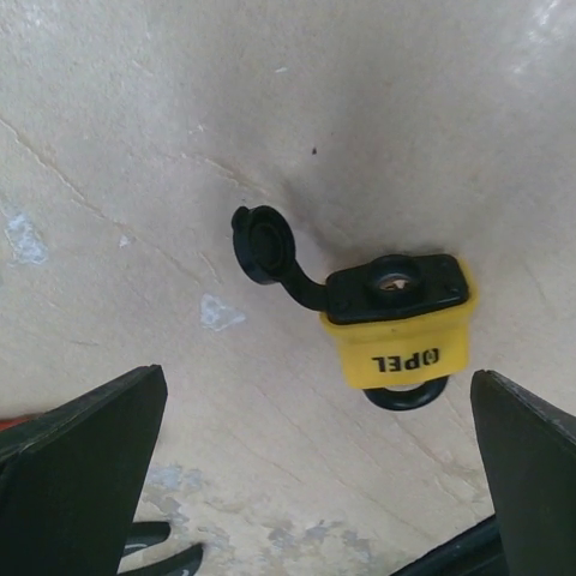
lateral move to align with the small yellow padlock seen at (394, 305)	2.3 centimetres to the right.
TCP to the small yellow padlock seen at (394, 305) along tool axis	2.0 centimetres.
